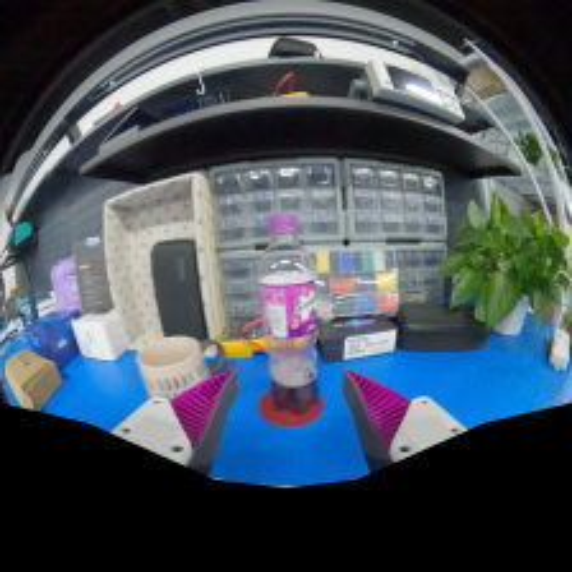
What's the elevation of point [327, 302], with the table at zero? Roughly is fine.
9 cm
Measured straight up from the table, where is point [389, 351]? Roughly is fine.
0 cm
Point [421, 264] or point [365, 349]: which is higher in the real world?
point [421, 264]
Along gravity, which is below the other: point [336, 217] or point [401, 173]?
point [336, 217]
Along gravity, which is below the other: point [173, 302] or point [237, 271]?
point [173, 302]
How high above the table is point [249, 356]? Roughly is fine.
0 cm
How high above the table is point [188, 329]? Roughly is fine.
6 cm
